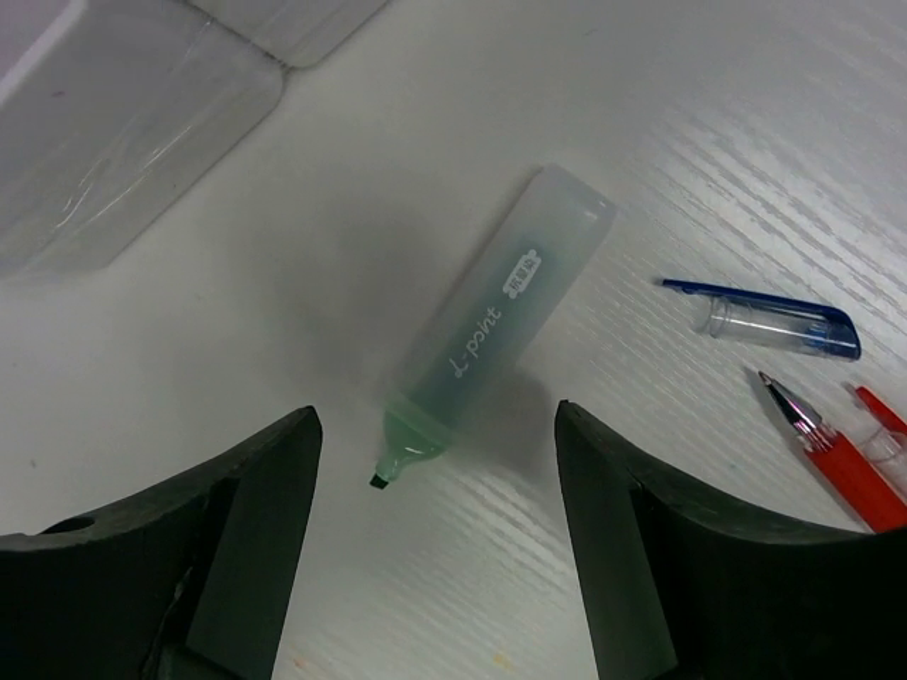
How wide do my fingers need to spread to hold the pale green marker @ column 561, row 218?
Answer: 2.4 cm.
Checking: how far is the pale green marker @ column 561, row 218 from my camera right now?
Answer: 14.4 cm.
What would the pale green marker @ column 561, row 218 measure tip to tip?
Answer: 10.3 cm.
